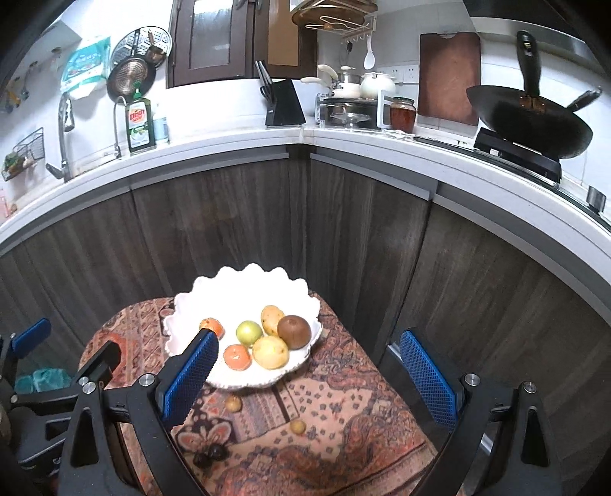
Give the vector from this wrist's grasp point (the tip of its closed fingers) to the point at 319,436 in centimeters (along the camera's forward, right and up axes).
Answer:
(14.2, 1.4, -21.3)

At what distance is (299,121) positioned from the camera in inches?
36.59

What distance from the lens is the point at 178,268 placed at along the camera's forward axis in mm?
562

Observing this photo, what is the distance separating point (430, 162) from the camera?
0.850ft

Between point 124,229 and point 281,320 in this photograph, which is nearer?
point 281,320

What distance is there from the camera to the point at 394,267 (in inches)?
15.86

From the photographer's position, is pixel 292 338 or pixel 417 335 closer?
pixel 417 335

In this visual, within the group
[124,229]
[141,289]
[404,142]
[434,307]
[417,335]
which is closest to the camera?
[417,335]

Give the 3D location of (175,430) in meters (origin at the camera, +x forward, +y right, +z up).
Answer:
(0.254, -0.208, -0.261)

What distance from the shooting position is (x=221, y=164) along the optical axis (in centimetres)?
48.7

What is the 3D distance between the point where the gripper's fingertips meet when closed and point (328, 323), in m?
0.340

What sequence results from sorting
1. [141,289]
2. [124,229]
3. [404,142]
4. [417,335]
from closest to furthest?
[417,335] → [404,142] → [124,229] → [141,289]

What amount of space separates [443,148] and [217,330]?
49.3 centimetres

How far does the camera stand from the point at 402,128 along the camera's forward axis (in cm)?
73.2

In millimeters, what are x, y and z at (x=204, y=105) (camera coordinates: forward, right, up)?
(779, -452, 679)

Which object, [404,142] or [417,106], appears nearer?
[404,142]

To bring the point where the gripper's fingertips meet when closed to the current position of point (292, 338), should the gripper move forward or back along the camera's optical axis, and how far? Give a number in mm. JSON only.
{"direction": "forward", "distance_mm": 228}

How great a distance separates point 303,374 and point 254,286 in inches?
8.44

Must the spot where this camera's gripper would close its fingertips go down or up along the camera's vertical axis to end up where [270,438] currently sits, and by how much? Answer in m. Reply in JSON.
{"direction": "down", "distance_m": 0.217}

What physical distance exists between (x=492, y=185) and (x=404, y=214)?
0.537 ft

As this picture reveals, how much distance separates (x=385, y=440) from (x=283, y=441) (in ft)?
0.479

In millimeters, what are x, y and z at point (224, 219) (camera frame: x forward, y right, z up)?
(564, -212, 110)

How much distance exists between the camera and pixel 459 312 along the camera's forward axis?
300 millimetres

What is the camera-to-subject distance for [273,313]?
1.397 ft

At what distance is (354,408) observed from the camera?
30.6 cm

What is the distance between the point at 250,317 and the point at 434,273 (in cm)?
35.0

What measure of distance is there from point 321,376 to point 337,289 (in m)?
0.287
